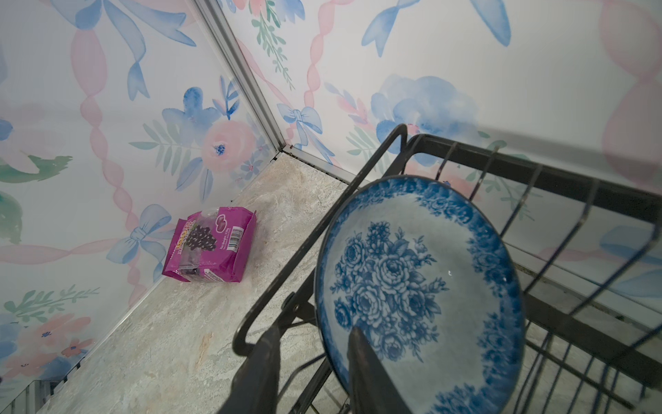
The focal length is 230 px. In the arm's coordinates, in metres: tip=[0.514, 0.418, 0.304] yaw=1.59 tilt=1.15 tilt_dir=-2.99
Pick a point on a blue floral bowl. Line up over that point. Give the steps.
Blue floral bowl: pixel (417, 279)
Where the gripper would land: (332, 350)
Gap right in the picture: about 0.051 m
Gap up in the picture: about 0.040 m
Picture right, in the arm's axes = (cos(yaw), sin(yaw)) = (cos(1.59), sin(1.59)) = (-0.019, 1.000)
Picture up, in the arm's axes = (-sin(yaw), cos(yaw)) = (-1.000, -0.019)
Move = gap right * picture right + gap up * picture up = 0.051 * (-0.019, 1.000) + 0.040 * (-1.000, -0.019) = (-0.041, 0.050) m
Goal = tip + move = (0.514, 0.418) + (-0.041, 0.050) = (0.473, 0.468) m
Length of the move = sqrt((-0.041)^2 + 0.050^2) = 0.065 m
Lined up already (within 0.02 m)? 0.065 >= 0.02, so no
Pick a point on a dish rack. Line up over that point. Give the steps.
Dish rack: pixel (559, 180)
Where the gripper would land: (332, 350)
Gap right in the picture: about 0.141 m
Gap up in the picture: about 0.081 m
Picture right, in the arm's axes = (cos(yaw), sin(yaw)) = (cos(1.59), sin(1.59)) = (-0.019, 1.000)
Picture up, in the arm's axes = (-sin(yaw), cos(yaw)) = (-1.000, -0.019)
Move = gap right * picture right + gap up * picture up = 0.141 * (-0.019, 1.000) + 0.081 * (-1.000, -0.019) = (-0.084, 0.139) m
Goal = tip + move = (0.514, 0.418) + (-0.084, 0.139) = (0.430, 0.557) m
Length of the move = sqrt((-0.084)^2 + 0.139^2) = 0.162 m
Lined up already (within 0.02 m)? 0.162 >= 0.02, so no
